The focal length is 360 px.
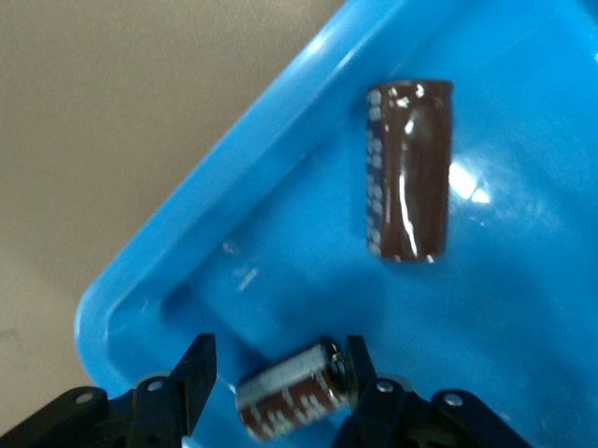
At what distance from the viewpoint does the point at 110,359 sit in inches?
5.75

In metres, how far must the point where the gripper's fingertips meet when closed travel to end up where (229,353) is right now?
0.025

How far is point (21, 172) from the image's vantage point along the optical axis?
0.166m

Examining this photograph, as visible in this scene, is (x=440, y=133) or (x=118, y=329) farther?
(x=118, y=329)

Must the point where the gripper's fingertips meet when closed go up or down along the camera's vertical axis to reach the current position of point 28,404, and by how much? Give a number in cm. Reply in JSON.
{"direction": "down", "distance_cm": 3.5}

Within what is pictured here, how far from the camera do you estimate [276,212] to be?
154 millimetres

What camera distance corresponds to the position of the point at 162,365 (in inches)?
6.47

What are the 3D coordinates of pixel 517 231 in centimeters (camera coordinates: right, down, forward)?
(8.8, 0.1, 14.7)

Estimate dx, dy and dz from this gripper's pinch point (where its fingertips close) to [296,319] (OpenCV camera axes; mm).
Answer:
(8, -20, 2)

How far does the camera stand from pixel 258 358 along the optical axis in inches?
6.80

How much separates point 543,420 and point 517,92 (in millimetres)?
148

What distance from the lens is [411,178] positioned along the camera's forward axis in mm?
119

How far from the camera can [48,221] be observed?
17.0 cm

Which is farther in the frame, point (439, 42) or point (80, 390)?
point (439, 42)

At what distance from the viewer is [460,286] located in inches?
6.11

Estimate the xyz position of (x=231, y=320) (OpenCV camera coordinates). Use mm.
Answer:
(-33, 43, 168)

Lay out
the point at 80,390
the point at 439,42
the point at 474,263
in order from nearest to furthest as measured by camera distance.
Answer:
the point at 80,390, the point at 439,42, the point at 474,263

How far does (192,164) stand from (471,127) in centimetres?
11.5

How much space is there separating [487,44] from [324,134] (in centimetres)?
6.7

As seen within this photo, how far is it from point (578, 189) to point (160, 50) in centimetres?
17.6

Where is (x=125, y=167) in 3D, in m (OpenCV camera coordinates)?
(-0.078, -0.027, 0.160)

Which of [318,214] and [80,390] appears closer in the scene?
[80,390]

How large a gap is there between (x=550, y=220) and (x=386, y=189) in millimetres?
75

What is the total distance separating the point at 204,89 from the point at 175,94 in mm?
13

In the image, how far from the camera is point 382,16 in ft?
0.353

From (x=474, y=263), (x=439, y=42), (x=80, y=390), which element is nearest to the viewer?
(x=80, y=390)

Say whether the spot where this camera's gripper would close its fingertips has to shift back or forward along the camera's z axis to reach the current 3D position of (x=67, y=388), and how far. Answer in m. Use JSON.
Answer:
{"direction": "forward", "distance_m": 0.028}
